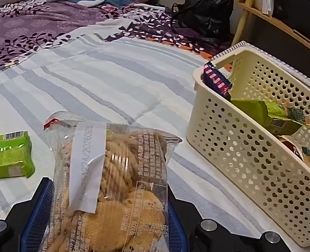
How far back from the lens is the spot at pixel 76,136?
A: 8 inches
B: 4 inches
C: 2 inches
B
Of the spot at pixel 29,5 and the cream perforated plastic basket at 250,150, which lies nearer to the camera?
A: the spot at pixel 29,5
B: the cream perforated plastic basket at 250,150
B
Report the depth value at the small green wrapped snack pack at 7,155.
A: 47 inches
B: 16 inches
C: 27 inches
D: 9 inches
D
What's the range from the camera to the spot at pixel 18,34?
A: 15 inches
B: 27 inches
B
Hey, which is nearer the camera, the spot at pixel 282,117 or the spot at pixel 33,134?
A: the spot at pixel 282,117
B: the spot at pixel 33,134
A
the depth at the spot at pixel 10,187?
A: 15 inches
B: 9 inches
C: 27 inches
B
